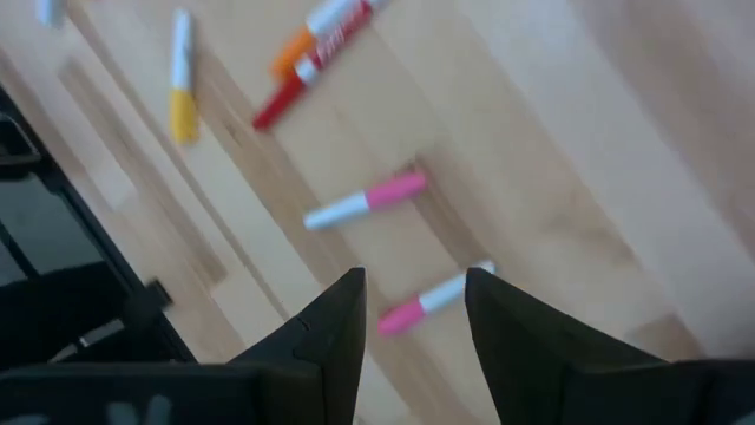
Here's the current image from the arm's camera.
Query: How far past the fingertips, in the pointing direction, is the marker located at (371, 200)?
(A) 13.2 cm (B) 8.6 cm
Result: A
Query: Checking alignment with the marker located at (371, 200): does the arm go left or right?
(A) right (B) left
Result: B
